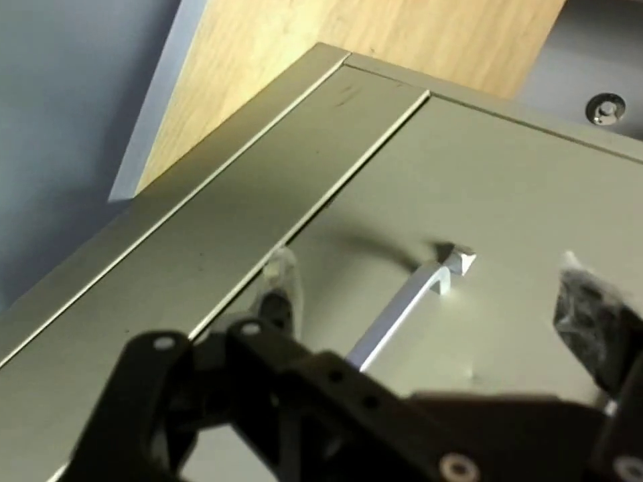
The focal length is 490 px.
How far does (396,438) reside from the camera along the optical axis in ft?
0.243

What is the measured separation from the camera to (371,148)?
1.172ft

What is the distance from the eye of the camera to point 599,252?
27.0cm

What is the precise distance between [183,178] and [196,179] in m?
0.013

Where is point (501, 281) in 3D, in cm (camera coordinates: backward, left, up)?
(-27.0, -9.9, -2.2)

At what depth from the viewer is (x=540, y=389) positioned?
0.231 meters

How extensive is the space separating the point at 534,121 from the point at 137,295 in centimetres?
29.3

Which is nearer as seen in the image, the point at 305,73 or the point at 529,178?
the point at 529,178

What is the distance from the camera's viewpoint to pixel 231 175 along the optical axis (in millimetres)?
369

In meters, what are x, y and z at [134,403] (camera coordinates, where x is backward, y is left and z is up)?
(-0.089, 0.034, -0.030)

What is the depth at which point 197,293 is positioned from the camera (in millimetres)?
305

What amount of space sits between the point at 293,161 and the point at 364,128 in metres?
0.060

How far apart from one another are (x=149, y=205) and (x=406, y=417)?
32.5 centimetres

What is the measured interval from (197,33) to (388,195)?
192 millimetres

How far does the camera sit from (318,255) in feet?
1.010

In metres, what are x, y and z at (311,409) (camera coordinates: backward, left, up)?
(-0.088, 0.002, -0.030)

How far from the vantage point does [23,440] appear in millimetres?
266

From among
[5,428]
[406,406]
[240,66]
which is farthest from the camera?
[240,66]

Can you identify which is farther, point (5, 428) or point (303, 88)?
point (303, 88)

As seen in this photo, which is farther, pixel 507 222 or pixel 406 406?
pixel 507 222

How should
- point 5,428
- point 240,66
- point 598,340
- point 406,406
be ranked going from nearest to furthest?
point 406,406
point 598,340
point 5,428
point 240,66

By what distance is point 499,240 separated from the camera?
0.937 feet
